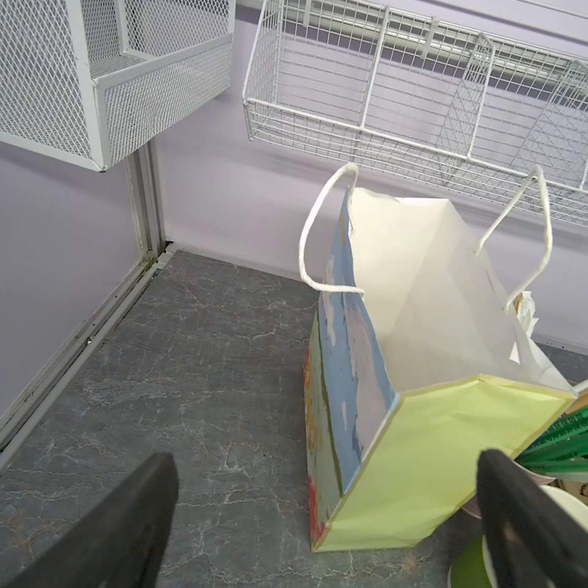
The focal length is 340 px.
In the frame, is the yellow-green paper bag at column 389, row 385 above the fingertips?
Yes.
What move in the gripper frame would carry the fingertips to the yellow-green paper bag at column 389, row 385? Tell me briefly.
Move 3.7 centimeters right, 3.5 centimeters down and 7.1 centimeters forward.
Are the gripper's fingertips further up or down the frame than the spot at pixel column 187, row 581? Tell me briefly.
The gripper's fingertips are further up in the frame.
